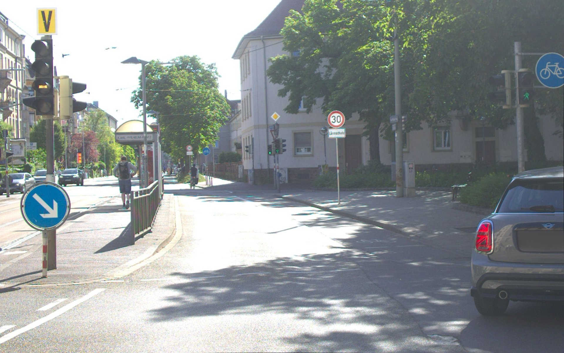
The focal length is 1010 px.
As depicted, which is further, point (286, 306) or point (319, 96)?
point (319, 96)

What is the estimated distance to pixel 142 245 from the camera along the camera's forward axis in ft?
59.3

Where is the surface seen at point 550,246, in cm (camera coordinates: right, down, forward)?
(238, 64, 887)

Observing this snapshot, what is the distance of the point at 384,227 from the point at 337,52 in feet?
130

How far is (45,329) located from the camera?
9.40m

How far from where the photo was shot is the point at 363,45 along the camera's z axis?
58964 mm

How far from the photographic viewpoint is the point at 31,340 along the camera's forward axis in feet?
29.0

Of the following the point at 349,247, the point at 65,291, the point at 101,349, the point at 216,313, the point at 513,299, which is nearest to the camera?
the point at 101,349

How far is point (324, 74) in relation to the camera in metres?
61.3

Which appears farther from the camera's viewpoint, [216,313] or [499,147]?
[499,147]

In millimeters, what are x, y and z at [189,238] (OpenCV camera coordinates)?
(-1877, 1349, 20850)

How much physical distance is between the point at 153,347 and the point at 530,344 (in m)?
3.17

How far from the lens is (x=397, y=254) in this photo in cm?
1732

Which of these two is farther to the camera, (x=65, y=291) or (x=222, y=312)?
(x=65, y=291)

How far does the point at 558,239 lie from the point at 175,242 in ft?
39.0

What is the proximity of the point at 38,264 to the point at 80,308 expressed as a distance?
4.46m

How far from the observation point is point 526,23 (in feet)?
70.6

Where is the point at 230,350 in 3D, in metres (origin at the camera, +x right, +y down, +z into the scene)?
(-0.41, 1.46, 8.31)

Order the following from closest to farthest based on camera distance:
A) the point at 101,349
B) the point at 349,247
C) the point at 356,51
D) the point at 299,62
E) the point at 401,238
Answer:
the point at 101,349, the point at 349,247, the point at 401,238, the point at 356,51, the point at 299,62

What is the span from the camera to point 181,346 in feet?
28.2

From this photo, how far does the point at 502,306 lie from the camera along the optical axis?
9.51 meters

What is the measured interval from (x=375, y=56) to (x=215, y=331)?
135ft

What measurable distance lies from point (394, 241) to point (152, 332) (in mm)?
11425
